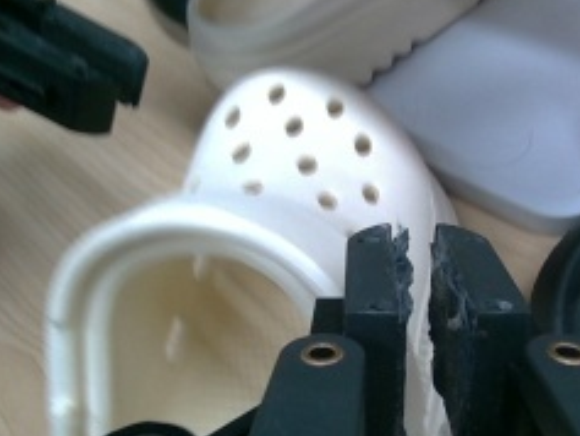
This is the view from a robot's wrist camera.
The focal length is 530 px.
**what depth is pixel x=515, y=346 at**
2.8 inches

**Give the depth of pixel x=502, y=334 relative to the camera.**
2.7 inches

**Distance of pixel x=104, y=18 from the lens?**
16.7 inches

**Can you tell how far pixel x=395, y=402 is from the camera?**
2.9 inches

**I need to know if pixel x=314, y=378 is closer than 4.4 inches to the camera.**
yes

